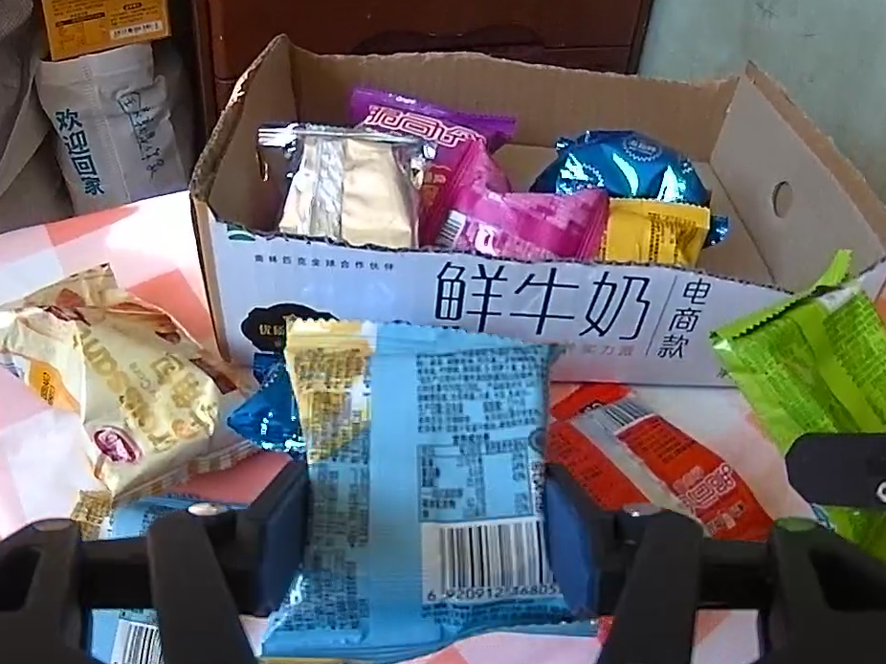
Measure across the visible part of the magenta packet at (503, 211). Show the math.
True size ≈ 7.1 cm
Opposite edges: (443, 189), (598, 248)
Size in the image = √((598 - 443)² + (248 - 189)²) = 166 px
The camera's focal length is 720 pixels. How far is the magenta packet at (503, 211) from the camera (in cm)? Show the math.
Depth = focal length · true size / size in the image = 720 · 7.1 / 166 = 30.8 cm
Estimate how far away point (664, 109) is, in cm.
41.0
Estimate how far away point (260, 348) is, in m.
0.282
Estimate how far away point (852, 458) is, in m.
0.135
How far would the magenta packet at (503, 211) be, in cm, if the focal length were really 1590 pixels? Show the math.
Depth = focal length · true size / size in the image = 1590 · 7.1 / 166 = 68.0 cm
